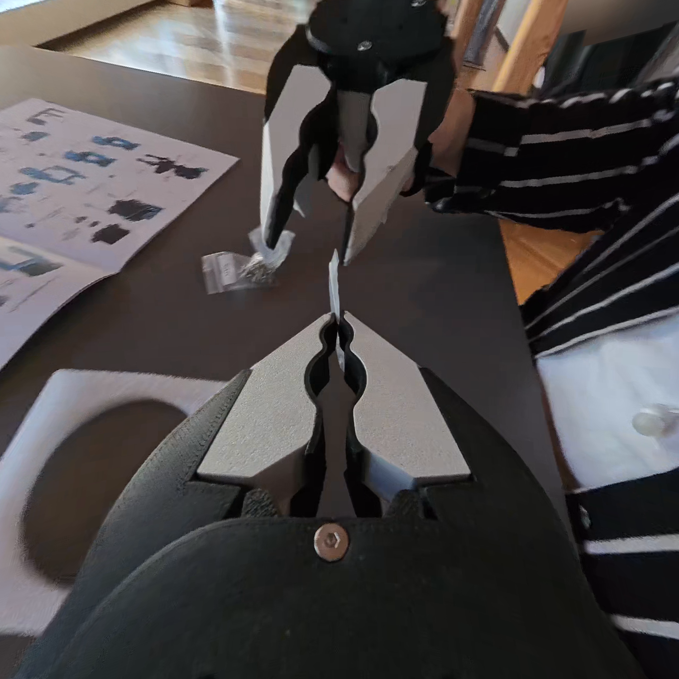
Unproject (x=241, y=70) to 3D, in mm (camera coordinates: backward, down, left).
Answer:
(-3124, -2895, 1051)

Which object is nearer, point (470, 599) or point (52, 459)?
point (470, 599)

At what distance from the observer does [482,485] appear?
0.204 feet

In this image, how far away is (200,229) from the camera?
0.924 feet

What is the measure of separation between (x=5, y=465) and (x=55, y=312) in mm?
104

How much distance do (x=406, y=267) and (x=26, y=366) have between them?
30.4 centimetres

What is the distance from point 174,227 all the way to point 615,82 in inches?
103.67

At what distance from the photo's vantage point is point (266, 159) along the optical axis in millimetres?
144

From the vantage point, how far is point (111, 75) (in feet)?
1.43

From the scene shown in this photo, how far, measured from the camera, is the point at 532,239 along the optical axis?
2.11m

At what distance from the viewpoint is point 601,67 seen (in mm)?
1638

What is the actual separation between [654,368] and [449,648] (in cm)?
20.2

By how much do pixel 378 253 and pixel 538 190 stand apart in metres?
0.16

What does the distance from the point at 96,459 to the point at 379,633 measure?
7.78 inches

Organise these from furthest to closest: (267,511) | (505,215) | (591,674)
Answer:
(505,215), (267,511), (591,674)

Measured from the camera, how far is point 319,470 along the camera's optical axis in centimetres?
17.9

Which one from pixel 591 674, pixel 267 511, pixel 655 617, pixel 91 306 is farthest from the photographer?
pixel 91 306

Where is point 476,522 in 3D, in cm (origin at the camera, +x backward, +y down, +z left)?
(-5.6, 3.6, -2.7)

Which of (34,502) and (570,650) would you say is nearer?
(570,650)

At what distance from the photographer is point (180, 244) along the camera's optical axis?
0.879 ft

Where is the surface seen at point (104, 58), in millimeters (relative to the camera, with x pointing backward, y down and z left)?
(-2901, -2805, 2340)

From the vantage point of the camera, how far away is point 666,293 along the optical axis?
165mm

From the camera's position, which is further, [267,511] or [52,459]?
[52,459]
